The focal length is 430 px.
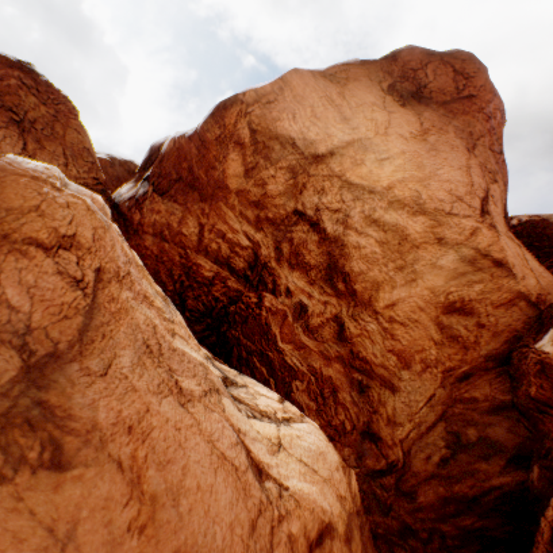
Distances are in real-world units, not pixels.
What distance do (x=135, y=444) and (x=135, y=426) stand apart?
203mm

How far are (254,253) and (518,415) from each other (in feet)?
39.9

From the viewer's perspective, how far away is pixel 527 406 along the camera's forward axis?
15.7 meters

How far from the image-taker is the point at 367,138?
1750 centimetres

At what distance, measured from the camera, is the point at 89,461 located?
401cm

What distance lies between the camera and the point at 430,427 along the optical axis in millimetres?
15714

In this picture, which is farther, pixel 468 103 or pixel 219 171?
pixel 468 103

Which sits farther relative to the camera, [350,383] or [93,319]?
[350,383]

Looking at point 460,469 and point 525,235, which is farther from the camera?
point 525,235

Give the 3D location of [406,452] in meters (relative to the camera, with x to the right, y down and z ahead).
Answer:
(4.77, 6.51, 15.68)

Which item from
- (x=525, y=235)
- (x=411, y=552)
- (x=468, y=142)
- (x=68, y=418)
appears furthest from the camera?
(x=525, y=235)

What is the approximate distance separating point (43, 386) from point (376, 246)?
44.3ft

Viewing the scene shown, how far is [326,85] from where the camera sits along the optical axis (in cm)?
1855

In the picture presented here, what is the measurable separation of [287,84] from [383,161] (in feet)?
16.5

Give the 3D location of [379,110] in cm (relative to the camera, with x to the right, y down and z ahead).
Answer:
(414, -668, 1822)

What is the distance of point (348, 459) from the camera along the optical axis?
56.2 ft

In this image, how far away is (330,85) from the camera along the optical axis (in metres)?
18.7

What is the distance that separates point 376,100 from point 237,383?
48.7ft

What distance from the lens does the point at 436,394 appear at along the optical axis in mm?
15989

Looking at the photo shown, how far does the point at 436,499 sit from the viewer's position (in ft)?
50.7

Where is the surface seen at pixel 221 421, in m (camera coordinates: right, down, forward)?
(-0.76, 1.99, 5.77)

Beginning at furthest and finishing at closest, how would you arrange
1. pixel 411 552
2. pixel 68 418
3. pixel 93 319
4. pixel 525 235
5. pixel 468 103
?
pixel 525 235, pixel 468 103, pixel 411 552, pixel 93 319, pixel 68 418

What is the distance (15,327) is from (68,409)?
1066 millimetres
